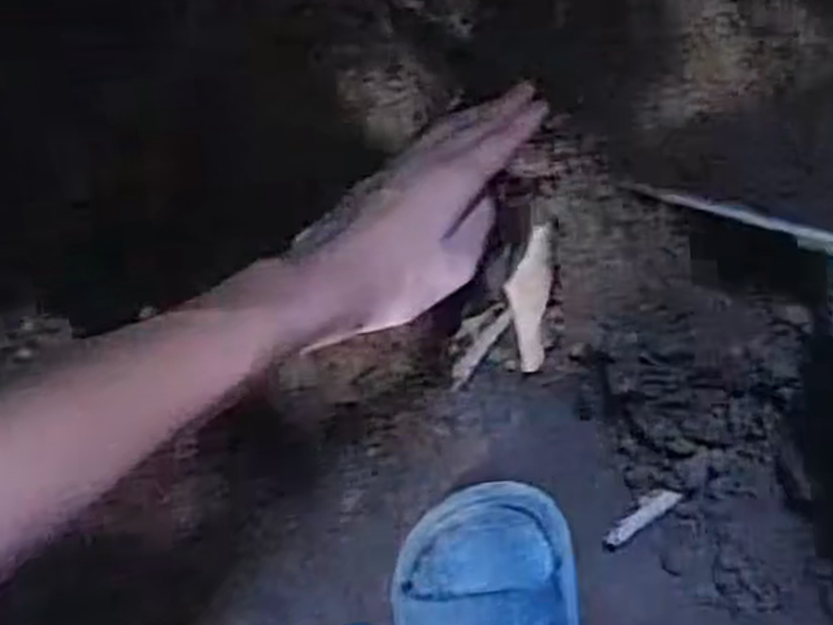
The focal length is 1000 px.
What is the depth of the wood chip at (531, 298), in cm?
58.3
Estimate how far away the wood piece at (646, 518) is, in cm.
61.5
